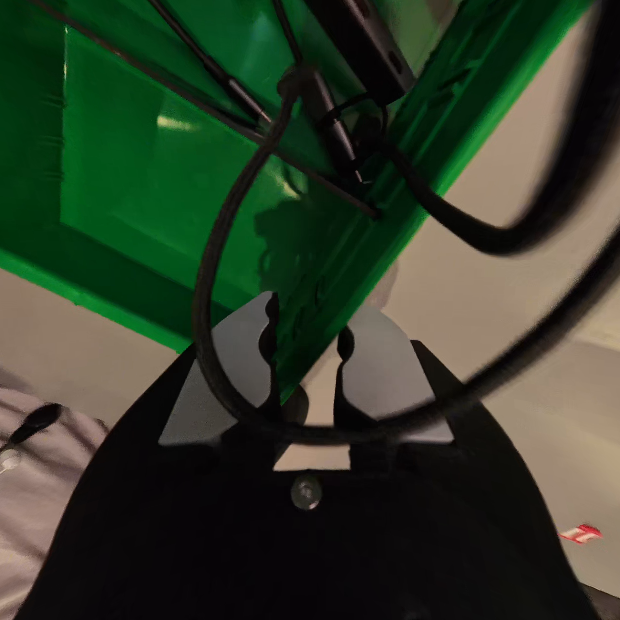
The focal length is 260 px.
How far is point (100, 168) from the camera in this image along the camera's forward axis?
0.179 metres

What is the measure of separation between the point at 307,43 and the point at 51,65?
0.482 ft

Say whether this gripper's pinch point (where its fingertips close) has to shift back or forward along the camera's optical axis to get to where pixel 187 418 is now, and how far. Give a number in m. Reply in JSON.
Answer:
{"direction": "back", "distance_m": 0.077}

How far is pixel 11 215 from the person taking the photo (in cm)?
16.7

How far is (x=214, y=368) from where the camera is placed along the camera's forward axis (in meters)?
0.067

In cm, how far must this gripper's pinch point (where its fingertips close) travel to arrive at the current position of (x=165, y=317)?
11.0

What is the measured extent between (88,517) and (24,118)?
0.217 m

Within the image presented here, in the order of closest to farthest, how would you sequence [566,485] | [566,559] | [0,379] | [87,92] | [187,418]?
[566,559] → [187,418] → [87,92] → [566,485] → [0,379]

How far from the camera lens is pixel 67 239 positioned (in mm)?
192

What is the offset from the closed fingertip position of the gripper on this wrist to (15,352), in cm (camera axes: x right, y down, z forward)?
(-31.9, 5.3, 13.8)

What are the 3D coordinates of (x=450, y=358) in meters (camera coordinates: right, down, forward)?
(0.119, 0.041, 0.220)

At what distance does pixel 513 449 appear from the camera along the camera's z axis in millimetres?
61

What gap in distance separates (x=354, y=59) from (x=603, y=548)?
659 mm

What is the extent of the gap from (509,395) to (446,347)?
81 millimetres

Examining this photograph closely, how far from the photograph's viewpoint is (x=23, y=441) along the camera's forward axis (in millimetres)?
301

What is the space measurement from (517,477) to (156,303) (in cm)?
21.0

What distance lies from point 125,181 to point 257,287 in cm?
11.6

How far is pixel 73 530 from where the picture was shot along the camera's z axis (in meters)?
0.048

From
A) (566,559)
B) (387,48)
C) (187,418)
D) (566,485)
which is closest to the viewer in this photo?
(566,559)

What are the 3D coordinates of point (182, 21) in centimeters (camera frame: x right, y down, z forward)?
(-6.8, -15.3, 13.8)

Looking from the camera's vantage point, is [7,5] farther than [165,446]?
Yes

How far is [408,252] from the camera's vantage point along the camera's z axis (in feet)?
0.601

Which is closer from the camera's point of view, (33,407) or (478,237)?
(478,237)

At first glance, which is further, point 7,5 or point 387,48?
point 7,5

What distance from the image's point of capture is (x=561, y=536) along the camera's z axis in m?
0.370

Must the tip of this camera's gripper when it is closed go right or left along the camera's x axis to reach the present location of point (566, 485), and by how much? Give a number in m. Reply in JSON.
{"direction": "right", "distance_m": 0.276}

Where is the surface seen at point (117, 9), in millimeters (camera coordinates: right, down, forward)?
(-103, -160, 139)
